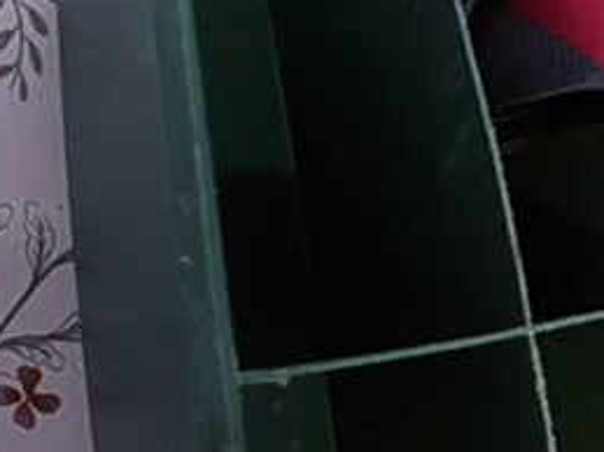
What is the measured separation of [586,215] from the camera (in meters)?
0.170

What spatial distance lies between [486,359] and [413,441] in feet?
0.093

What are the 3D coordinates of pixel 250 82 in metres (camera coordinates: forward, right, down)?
(0.185, -0.012, -0.034)

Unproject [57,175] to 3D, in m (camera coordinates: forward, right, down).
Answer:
(0.161, -0.051, -0.010)

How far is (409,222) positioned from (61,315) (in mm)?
71

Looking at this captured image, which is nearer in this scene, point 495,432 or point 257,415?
point 495,432

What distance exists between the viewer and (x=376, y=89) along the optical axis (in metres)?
0.154

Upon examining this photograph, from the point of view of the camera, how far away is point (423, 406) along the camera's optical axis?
0.483 ft

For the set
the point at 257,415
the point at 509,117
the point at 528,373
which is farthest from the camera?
the point at 257,415

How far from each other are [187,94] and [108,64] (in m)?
0.045

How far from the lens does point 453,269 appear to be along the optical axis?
0.451ft

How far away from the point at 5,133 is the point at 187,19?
8.7cm

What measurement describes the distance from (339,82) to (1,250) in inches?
3.07

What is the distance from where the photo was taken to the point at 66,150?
16.3 cm

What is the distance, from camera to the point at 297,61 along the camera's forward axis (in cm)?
18.1

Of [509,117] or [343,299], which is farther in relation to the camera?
[343,299]

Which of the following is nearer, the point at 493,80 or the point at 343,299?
the point at 493,80

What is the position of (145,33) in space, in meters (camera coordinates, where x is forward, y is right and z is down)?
(0.101, -0.021, -0.025)

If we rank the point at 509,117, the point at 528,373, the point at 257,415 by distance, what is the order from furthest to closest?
the point at 257,415
the point at 509,117
the point at 528,373

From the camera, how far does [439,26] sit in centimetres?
13.6

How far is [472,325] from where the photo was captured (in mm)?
135

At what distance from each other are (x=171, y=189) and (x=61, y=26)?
0.100 metres

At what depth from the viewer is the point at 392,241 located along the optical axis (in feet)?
0.502
